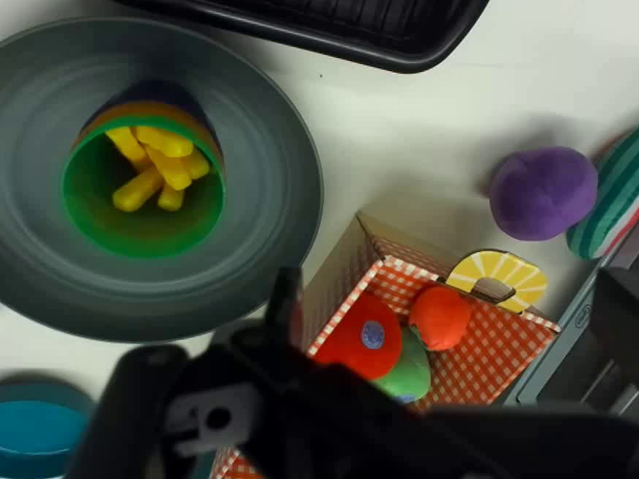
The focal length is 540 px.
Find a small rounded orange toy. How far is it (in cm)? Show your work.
Location: (440, 317)
Opposite edges: (410, 308), (467, 327)
Apparent span = sqrt((467 - 410)^2 + (327 - 308)^2) = 60 px
Actual span: about 5.1 cm
Distance = focal length * actual span / apparent span = 540 * 5.1 / 60 = 45.9 cm
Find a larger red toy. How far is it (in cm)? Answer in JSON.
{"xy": [362, 335], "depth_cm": 41.9}
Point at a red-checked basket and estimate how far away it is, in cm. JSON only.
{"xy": [495, 350], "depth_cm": 45.6}
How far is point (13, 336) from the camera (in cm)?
44.2
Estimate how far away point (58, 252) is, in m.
0.40
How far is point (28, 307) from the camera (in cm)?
39.5
